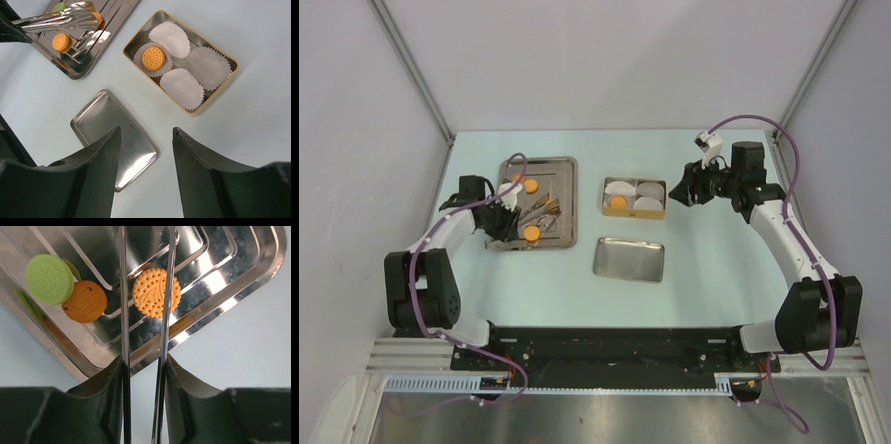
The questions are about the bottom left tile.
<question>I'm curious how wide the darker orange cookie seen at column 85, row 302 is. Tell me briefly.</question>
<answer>About 3.4 cm.</answer>
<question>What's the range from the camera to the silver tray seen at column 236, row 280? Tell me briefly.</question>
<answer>It's 18.9 cm away.</answer>
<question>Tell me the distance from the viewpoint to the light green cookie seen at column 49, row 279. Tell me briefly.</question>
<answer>Its depth is about 15.9 cm.</answer>
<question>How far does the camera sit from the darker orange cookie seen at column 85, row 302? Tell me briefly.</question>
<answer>The depth is 17.4 cm.</answer>
